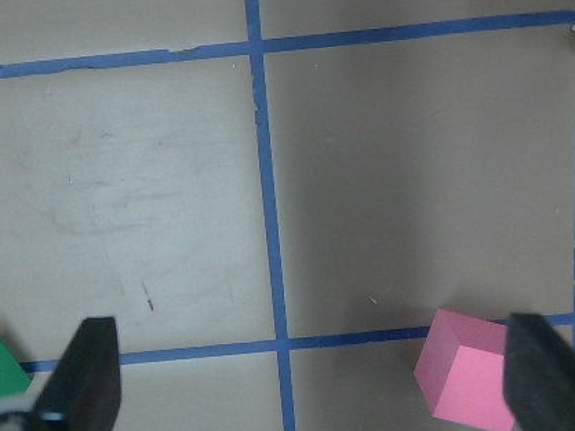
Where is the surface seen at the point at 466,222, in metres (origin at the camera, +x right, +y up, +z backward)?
(0.139, -0.005, -0.509)

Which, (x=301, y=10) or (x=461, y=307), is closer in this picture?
(x=301, y=10)

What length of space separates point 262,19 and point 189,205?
0.151 metres

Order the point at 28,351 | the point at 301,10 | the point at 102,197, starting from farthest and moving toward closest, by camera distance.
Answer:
the point at 28,351 → the point at 102,197 → the point at 301,10

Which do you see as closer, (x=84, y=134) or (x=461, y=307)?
(x=84, y=134)

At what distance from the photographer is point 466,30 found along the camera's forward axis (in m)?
0.467

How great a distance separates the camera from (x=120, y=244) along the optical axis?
0.503 m

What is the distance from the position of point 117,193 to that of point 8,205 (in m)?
0.085

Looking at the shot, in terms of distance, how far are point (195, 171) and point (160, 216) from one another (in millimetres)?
45

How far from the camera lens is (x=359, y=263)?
515 mm

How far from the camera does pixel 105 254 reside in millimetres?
504

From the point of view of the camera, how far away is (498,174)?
49.9 cm

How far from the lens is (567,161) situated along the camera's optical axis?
0.498 metres

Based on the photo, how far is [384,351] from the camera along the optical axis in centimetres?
53.8

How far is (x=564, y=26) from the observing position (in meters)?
0.469

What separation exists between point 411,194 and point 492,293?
0.107 m

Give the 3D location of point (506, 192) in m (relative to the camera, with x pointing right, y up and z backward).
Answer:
(0.169, 0.018, -0.503)

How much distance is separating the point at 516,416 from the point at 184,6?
386 millimetres

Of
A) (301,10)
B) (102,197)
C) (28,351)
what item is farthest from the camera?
(28,351)

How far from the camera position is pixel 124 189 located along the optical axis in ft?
1.607

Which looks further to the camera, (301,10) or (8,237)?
(8,237)

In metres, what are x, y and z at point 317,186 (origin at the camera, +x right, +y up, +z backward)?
(0.023, 0.022, -0.496)

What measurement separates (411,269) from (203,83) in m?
0.218
